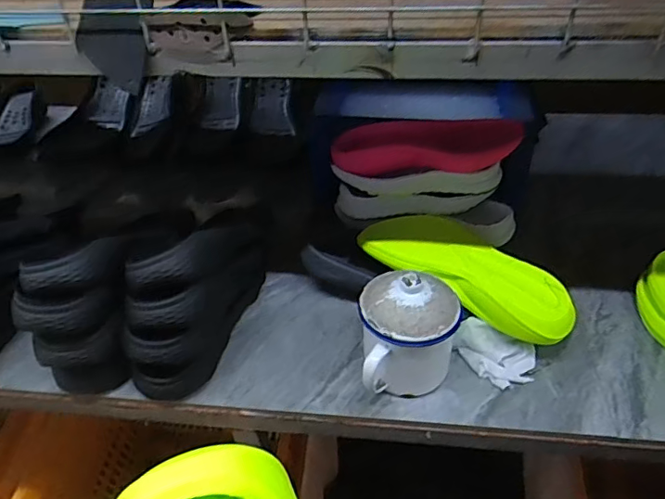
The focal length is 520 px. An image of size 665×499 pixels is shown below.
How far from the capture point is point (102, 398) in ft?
1.968

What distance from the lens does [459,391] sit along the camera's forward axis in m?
0.591

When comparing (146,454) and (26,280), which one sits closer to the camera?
(26,280)

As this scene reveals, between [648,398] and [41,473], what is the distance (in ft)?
3.614

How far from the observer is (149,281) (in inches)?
20.26

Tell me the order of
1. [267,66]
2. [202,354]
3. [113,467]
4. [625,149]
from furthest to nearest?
[113,467] → [625,149] → [202,354] → [267,66]

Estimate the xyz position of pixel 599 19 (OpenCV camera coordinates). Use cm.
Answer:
(20.9, -17.9, 40.5)

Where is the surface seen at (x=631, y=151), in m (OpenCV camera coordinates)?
(0.574, -0.188, 0.998)

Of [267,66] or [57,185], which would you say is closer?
[267,66]

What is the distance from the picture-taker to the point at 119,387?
1.951ft

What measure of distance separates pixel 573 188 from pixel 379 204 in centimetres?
62.1

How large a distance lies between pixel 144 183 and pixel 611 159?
95.2cm

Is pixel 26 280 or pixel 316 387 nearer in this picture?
pixel 26 280

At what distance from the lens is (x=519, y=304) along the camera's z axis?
0.585 m

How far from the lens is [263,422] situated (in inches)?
23.24

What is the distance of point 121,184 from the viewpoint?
3.511 ft

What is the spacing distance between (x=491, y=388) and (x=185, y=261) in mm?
366

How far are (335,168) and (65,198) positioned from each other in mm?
645

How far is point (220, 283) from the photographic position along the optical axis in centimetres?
60.0

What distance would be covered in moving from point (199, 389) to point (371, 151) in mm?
376

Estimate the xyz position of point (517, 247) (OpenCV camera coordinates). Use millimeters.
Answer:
(301, -4, 840)

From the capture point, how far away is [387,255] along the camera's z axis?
2.129 feet

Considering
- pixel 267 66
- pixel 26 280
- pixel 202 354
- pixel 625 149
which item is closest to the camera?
pixel 267 66
